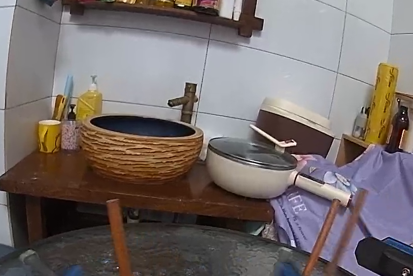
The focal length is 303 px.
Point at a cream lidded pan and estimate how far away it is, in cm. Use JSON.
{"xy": [250, 168], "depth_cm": 80.0}
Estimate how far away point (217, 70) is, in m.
1.13
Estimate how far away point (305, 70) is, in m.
1.15
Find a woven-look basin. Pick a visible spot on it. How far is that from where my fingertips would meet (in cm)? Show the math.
Where the fingertips would meet: pixel (180, 262), depth ≈ 13.1 cm
Woven-look basin: pixel (142, 153), depth ≈ 78.2 cm
Ahead = object depth - fingertip depth = 78.2 - 13.1 = 65.1 cm
Right of the fingertips ≈ -9.9 cm
Down from the fingertips ≈ -11.4 cm
Total distance = √(ahead² + right² + down²) = √(65.1² + (-9.9)² + (-11.4)²) = 66.8 cm
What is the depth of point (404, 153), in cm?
88.5
